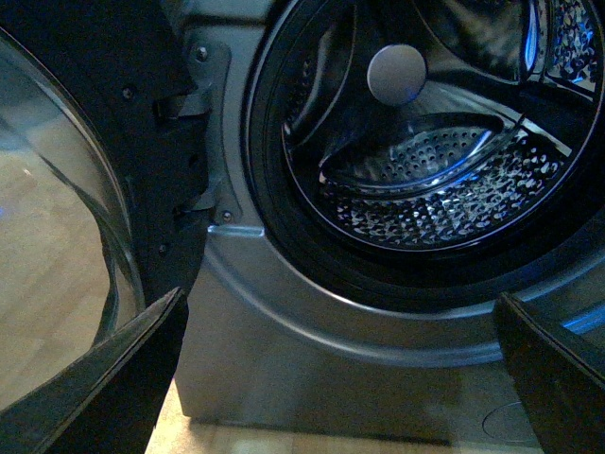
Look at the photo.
**the surface at [354, 377] or the surface at [68, 31] nearer to camera**
the surface at [68, 31]

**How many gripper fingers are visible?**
Two gripper fingers are visible.

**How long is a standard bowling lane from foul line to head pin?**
About 18.3 metres (60 feet).

**Along the viewing direction, how far away is the drum at [425, 179] in cm?**
approximately 79.6cm

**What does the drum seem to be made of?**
It seems to be made of shiny metal, probably stainless steel.

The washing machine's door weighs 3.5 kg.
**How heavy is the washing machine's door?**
The door weighs 3.5 kg.

**Depth-wise, which is further back, the surface at [146, 386] or the surface at [435, 48]?**
the surface at [435, 48]

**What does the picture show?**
A front-loading washing machine with its door open, showing a shiny perforated drum, with two dark gripper fingers at the lower edges.

